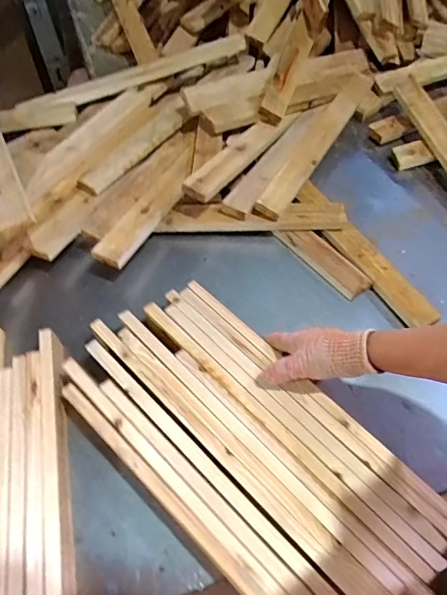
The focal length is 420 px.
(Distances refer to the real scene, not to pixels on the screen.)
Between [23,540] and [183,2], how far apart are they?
52.53 inches

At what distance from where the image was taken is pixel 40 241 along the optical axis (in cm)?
72.8

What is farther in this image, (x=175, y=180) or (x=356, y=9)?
(x=356, y=9)

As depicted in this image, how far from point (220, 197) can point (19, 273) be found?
1.286ft

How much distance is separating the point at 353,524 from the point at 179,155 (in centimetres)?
74.6

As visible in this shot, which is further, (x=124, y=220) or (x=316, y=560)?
(x=124, y=220)

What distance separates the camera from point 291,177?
32.60 inches

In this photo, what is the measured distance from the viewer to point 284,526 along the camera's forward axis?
1.511ft

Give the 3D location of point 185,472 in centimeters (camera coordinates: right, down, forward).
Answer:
(-4.7, 22.0, 49.9)

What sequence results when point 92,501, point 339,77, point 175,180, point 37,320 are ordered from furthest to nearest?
point 339,77 → point 175,180 → point 37,320 → point 92,501

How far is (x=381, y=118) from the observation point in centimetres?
101.3

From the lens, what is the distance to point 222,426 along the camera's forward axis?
0.530 meters

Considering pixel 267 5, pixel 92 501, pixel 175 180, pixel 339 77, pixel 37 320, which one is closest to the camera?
pixel 92 501

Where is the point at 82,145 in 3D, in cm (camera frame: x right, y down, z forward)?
(-27.6, -29.2, 88.8)

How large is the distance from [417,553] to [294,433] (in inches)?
7.75

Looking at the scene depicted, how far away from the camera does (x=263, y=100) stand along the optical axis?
3.006ft

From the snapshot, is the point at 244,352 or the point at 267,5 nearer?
the point at 244,352

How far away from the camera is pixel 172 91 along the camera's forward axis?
1.069 m

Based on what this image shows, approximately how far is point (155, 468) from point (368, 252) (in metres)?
0.516

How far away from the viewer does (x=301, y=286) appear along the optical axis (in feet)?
2.457

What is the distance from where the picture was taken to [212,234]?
80.1 centimetres

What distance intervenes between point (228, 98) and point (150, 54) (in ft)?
1.123

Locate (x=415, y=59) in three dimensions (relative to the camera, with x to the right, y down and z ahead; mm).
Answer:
(516, -626, 1180)
